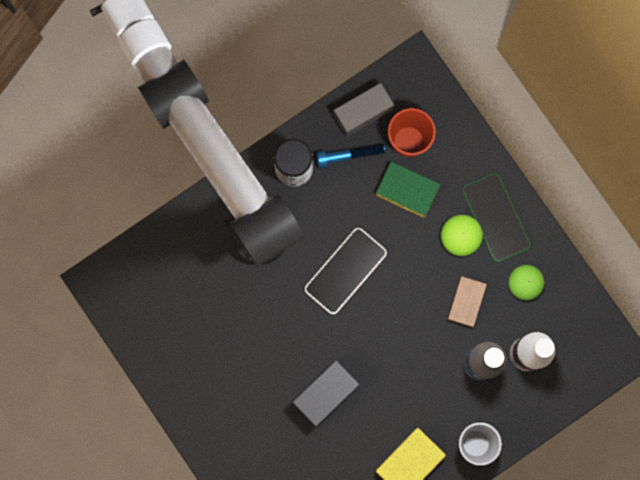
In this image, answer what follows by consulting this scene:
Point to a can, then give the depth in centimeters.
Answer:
(293,162), 289.1 centimeters

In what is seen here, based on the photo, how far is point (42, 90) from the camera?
12.985 ft

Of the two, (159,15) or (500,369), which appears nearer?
(500,369)

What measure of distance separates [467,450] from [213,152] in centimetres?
76.6

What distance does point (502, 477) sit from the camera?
386.4cm

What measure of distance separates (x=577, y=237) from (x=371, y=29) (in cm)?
67.9

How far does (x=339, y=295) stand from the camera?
2.98 m

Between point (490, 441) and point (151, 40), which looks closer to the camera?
point (151, 40)

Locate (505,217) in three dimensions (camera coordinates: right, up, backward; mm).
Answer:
(326, 40, -2997)

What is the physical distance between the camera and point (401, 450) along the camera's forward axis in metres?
2.93

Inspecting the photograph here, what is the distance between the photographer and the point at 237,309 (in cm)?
298.6

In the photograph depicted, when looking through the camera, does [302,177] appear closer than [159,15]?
Yes

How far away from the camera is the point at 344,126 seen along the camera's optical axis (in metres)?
2.97

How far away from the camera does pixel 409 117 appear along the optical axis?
296.2cm

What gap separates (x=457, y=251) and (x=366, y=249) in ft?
0.53

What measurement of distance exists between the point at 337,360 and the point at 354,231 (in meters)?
0.23

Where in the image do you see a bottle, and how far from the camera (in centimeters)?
(484, 361), 276.9 centimeters

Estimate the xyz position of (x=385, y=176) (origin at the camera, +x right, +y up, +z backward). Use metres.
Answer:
(0.115, 0.111, -2.981)

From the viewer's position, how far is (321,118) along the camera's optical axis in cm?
302.3
